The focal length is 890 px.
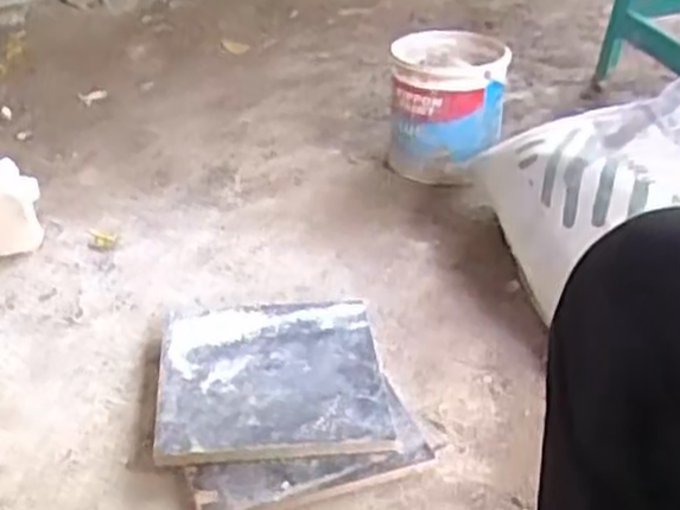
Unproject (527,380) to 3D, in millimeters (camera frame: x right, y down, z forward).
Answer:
(211, 141, 1020)

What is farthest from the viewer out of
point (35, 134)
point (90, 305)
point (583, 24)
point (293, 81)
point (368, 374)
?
point (583, 24)

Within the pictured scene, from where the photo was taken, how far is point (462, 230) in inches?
49.52

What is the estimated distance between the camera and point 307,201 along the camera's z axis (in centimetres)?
133.4

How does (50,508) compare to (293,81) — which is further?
(293,81)

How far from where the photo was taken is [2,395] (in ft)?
3.21

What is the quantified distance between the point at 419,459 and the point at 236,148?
70.2 cm

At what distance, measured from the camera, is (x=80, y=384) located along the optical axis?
39.15 inches

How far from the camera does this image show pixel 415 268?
1.17 m

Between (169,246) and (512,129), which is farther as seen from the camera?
(512,129)

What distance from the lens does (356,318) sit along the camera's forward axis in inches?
42.25

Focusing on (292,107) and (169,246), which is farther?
(292,107)

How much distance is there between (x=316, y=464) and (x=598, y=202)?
0.43 meters

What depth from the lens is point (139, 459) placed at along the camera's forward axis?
90.1cm

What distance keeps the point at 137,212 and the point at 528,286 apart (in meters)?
0.57

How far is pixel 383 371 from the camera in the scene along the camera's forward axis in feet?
3.34

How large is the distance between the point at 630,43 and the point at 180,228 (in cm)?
95.9

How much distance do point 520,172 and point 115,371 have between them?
0.54 metres

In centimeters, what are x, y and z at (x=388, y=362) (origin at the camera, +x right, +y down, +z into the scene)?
(5.6, 12.5, 104.3)

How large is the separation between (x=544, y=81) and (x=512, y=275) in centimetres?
71.0

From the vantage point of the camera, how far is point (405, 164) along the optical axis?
1.36 metres

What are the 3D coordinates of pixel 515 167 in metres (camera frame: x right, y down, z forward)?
(0.215, -0.107, 1.108)

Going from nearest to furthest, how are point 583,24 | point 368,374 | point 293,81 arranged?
point 368,374, point 293,81, point 583,24
